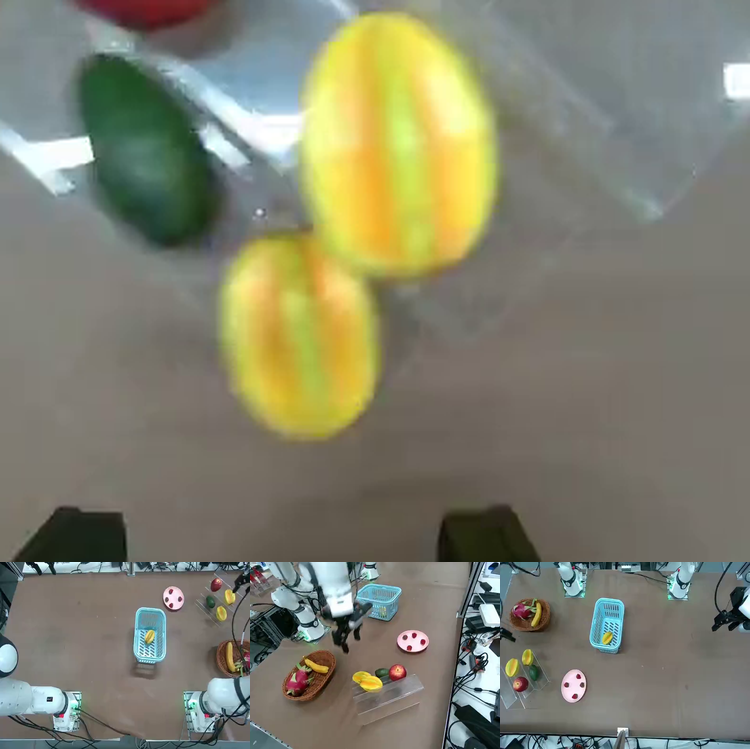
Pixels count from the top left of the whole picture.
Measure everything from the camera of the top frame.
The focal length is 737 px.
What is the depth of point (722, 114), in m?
0.43
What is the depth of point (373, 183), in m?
0.28
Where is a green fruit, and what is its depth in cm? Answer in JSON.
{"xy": [149, 173], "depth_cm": 33.0}
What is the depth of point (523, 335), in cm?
43.5
